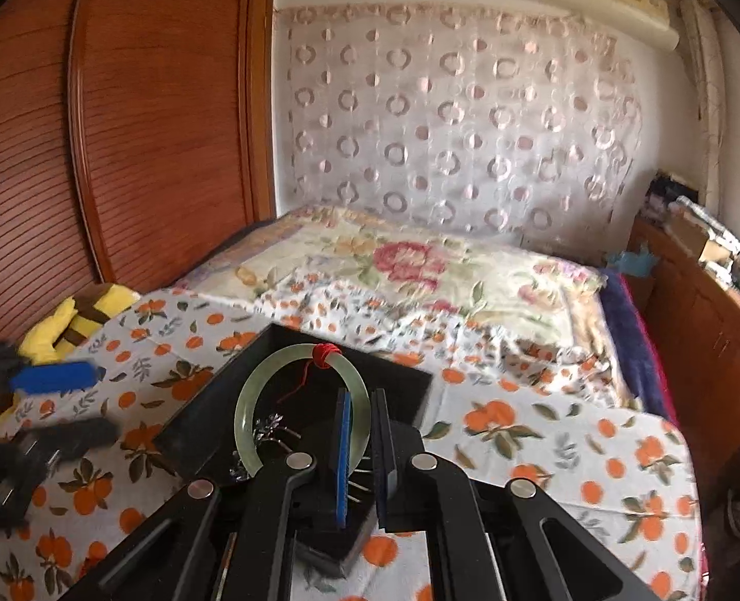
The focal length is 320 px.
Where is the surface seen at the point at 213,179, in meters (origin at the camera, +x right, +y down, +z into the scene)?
(-0.573, -0.458, 1.020)

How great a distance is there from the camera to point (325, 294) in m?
0.824

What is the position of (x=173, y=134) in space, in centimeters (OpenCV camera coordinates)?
(-61.9, -54.5, 77.1)

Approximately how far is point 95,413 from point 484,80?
208.1 cm

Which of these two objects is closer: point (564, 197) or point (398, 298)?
point (398, 298)

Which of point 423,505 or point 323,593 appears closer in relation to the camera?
point 423,505

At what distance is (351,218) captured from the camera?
1.333 meters

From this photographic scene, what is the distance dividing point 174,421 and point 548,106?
2.071 metres

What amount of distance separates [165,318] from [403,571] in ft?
1.181

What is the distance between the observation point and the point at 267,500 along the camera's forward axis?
0.197ft

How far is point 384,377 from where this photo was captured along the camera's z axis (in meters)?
0.204

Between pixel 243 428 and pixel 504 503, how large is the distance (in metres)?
0.120

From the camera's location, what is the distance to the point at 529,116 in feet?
4.781

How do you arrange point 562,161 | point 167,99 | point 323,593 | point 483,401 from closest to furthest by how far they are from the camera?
1. point 323,593
2. point 483,401
3. point 167,99
4. point 562,161

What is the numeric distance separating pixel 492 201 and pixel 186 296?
186.4 cm

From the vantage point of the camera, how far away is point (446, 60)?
143.8 centimetres

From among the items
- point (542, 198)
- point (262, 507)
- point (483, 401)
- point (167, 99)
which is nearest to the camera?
point (262, 507)

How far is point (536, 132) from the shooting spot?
1.487 m

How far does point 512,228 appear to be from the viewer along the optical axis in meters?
1.851

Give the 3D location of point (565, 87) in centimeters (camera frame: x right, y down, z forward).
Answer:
(113.3, -125.2, 126.3)

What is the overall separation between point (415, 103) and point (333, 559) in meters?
2.049

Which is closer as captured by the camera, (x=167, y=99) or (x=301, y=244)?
(x=167, y=99)

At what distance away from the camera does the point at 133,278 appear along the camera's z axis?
768mm
